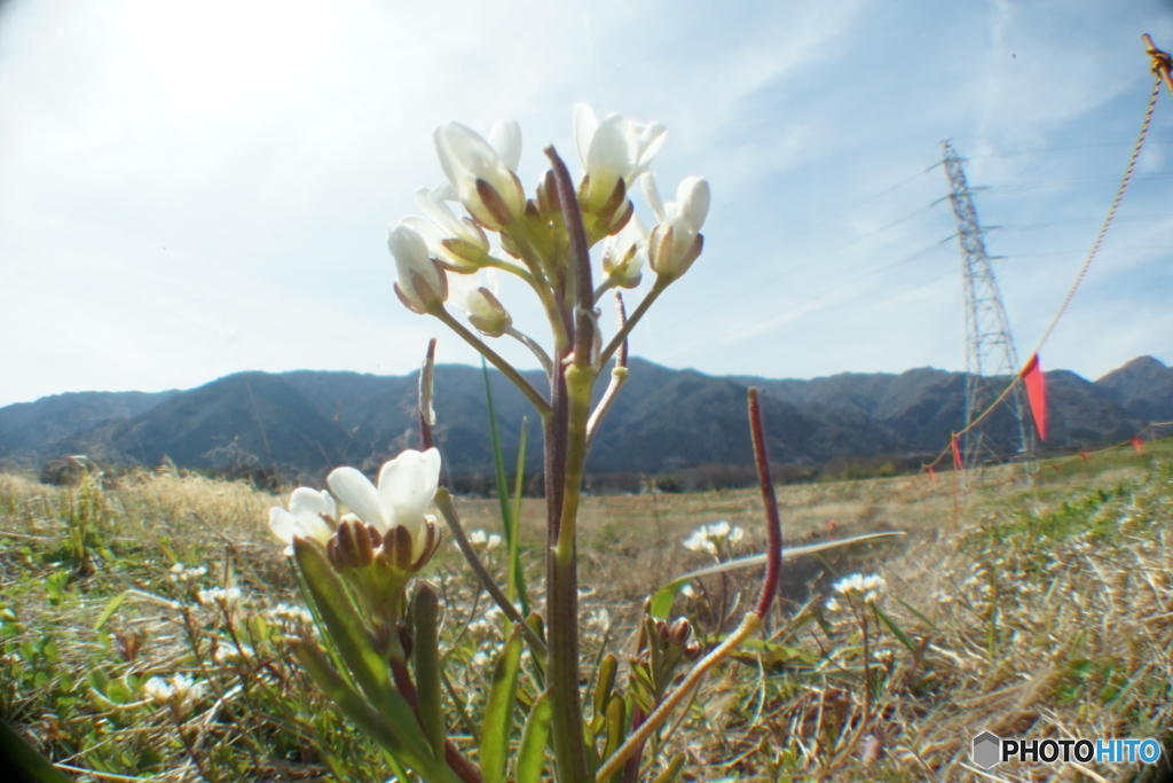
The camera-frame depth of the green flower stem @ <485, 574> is 0.048 metres.
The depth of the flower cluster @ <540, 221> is 0.049 metres.
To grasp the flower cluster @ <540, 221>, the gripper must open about 0.016 metres.
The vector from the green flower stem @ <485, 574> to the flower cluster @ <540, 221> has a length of 0.024 metres.
